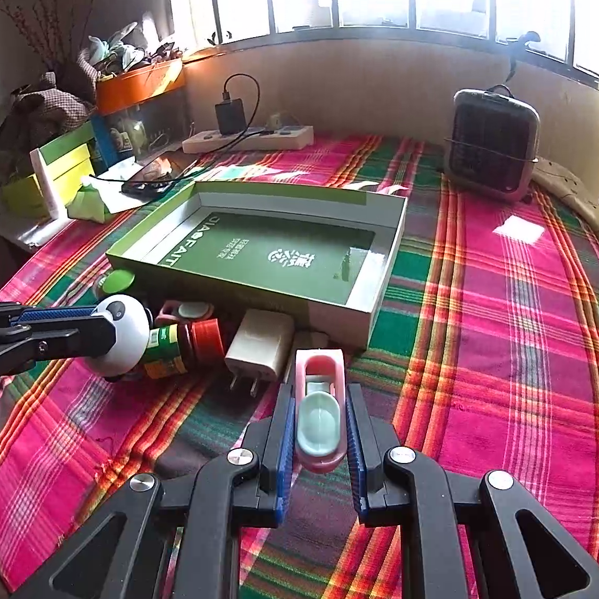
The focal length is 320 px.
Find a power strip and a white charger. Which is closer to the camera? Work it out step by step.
Power strip: pixel (248, 139), depth ≈ 49.8 cm
White charger: pixel (261, 345), depth ≈ 18.8 cm
Comparison: 18.8 < 49.8
Closer: white charger
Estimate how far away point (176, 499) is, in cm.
6.3
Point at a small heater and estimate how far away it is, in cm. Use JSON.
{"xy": [494, 143], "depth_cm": 29.7}
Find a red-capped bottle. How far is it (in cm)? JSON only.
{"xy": [182, 342], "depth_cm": 18.2}
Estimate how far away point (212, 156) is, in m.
0.507
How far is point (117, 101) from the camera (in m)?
0.472
